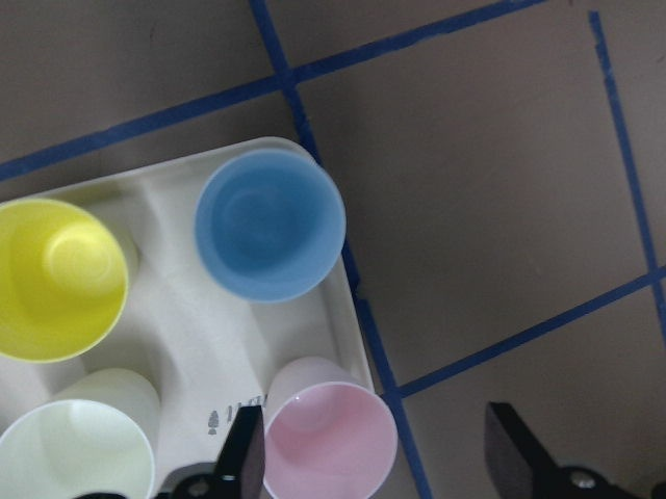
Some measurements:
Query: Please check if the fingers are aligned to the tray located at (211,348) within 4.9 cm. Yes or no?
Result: No.
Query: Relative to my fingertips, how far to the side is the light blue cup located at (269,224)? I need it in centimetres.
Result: Left: 5.9 cm.
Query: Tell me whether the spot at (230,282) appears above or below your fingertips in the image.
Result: Above.
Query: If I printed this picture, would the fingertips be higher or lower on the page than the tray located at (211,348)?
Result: Lower.
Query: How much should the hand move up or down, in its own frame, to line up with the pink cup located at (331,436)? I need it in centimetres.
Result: Down: 9.1 cm.
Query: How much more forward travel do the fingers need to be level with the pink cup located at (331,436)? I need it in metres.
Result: 0.167 m.
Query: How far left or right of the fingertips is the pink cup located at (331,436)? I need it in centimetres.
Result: Left: 1.7 cm.
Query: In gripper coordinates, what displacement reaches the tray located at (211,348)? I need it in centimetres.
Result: Left: 9.8 cm, then down: 2.7 cm, then forward: 16.3 cm.
